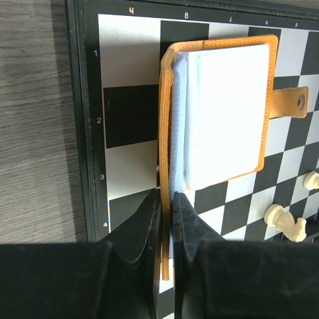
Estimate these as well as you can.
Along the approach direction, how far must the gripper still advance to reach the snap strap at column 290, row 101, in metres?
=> Approximately 0.083 m.
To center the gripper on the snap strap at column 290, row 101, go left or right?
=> Easy: right.
